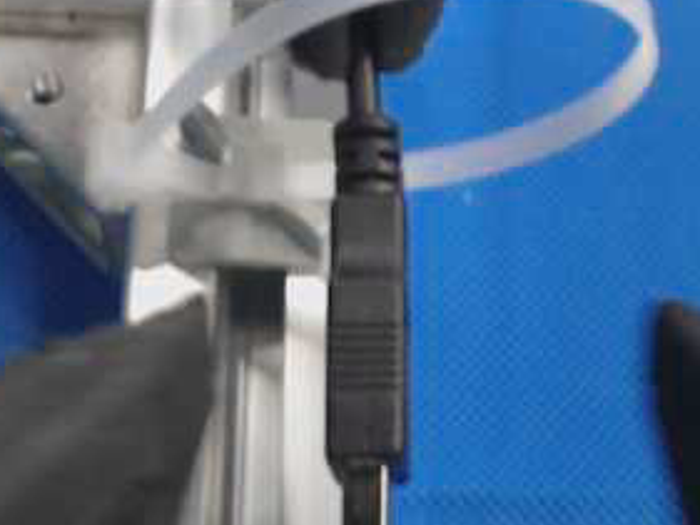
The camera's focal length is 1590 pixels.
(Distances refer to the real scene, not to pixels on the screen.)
Q1. What's the spatial distance between the point at [422, 172] and the point at [265, 247]?
A1. Going straight from the point at [422, 172] to the point at [265, 247] covers 0.021m.

Q2. What's the distance from my viewpoint to the point at [554, 23]?
A2. The camera is separated from the point at [554, 23] by 0.250m.

Q3. At what distance from the camera does the point at [539, 491] appear?
A3. The point at [539, 491] is at a depth of 0.212m.

Q4. Estimate how far the point at [554, 23] lies from the point at [138, 182] in the physical scene.
A4. Going straight from the point at [138, 182] to the point at [554, 23] covers 0.090m.

Q5. Calculate the distance from the point at [335, 391] to the point at [23, 38].
A5. The estimated distance from the point at [23, 38] to the point at [335, 391] is 0.084m.

Q6. How far is the point at [422, 172] from where the picture was taken?
A6. The camera sees the point at [422, 172] at a depth of 0.189m.

Q7. What depth would a depth sensor at the camera report for the point at [265, 247]?
A7. The point at [265, 247] appears at a camera distance of 0.189m.

Q8. Guess how far the point at [335, 391] is from the lens.
A8. The distance between the camera and the point at [335, 391] comes out to 0.150m.

